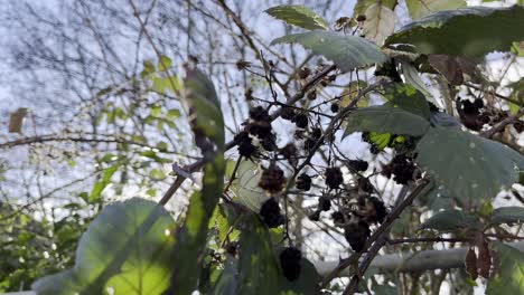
1. The blackberry @ (291,263) width in centimeters? No need to be exact. Write numbers in words.
one centimetre
2. Estimate the camera's range to the blackberry @ (291,263). Measure in centimeters. No need to be exact. Write numbers in words.
forty-four centimetres
